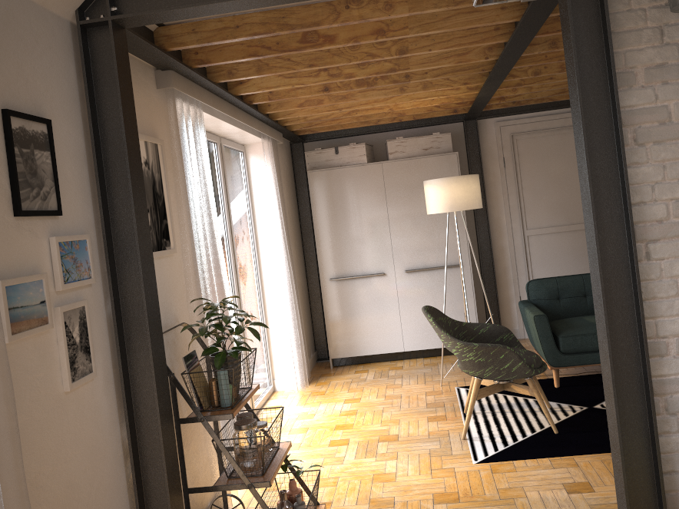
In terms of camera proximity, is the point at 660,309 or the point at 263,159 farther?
the point at 263,159

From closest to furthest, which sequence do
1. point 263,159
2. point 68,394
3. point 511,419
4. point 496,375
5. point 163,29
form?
point 68,394 < point 163,29 < point 496,375 < point 511,419 < point 263,159

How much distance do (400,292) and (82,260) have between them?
4.57 meters

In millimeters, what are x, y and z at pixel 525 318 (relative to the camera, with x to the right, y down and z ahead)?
(1547, 534, 5666)

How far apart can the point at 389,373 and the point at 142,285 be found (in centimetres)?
410

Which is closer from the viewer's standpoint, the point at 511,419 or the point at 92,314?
the point at 92,314

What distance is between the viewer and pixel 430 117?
22.0 ft

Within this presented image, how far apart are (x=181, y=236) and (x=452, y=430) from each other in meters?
2.27

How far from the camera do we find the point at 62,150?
245cm

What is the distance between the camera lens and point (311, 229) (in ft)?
23.8

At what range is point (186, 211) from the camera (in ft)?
11.7

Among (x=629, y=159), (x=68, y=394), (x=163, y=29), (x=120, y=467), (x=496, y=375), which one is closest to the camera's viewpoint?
(x=68, y=394)

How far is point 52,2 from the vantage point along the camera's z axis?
243 centimetres

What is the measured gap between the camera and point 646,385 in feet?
8.09

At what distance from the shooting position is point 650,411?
2451 mm

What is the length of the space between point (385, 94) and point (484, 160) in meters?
2.33

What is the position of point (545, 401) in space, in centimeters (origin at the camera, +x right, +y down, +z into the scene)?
(143, 102, 477)

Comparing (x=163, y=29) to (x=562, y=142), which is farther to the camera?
(x=562, y=142)

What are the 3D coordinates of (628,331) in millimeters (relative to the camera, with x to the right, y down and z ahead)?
(1053, 279, 2483)

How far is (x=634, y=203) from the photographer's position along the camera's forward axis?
249 cm

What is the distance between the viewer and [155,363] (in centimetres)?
265

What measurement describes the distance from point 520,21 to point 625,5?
2.96ft

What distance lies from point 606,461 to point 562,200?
12.6 feet
